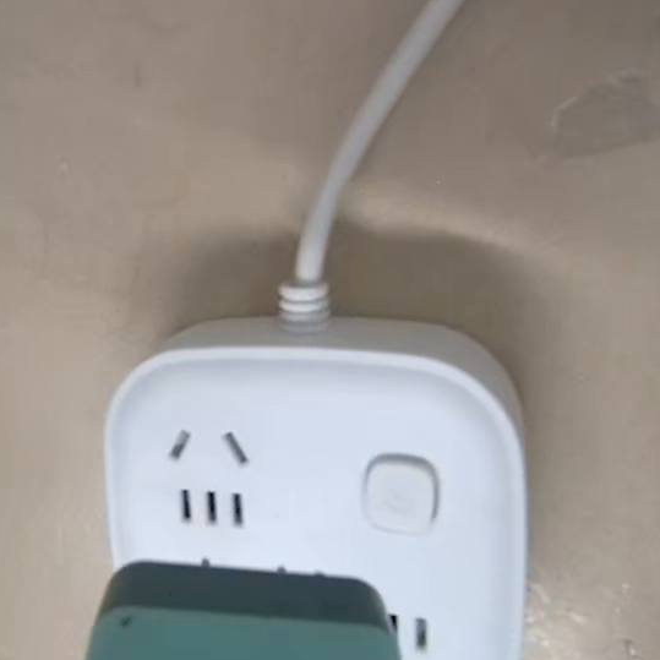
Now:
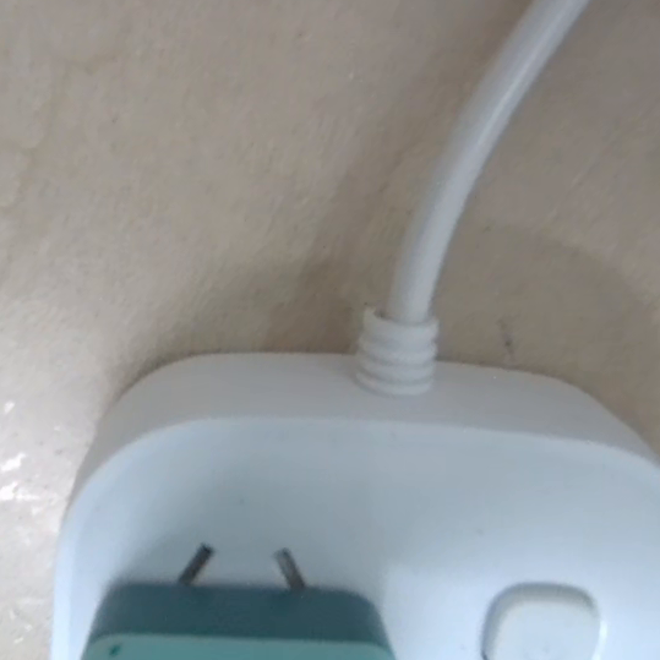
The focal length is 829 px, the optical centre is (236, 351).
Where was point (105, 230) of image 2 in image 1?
[181, 302]
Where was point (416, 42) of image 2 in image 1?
[357, 173]
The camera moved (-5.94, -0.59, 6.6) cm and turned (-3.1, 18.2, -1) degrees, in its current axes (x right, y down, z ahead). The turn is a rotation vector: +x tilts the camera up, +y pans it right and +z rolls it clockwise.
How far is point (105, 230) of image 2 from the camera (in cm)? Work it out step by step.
Match in image 1: (181, 302)
Lens distortion: small, but non-square pixels can throw off triangulation
Estimated depth ≈ 13.3 cm
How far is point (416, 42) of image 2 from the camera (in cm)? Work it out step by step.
Match in image 1: (357, 173)
Lens distortion: small, but non-square pixels can throw off triangulation
Estimated depth ≈ 12.4 cm
